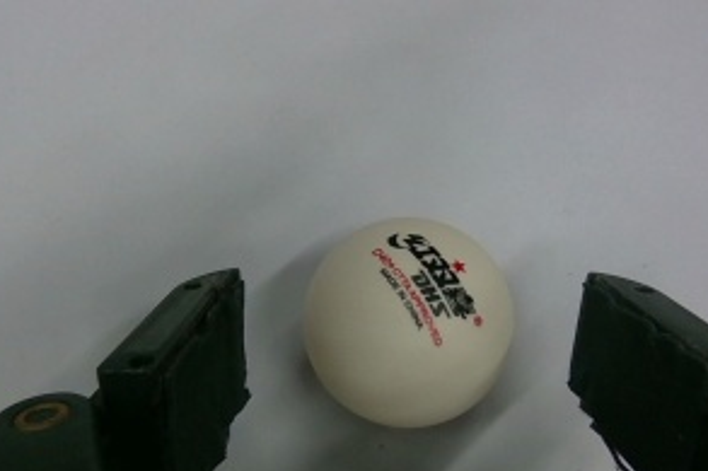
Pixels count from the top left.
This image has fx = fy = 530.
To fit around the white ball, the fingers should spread 36mm.
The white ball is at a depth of 83mm.
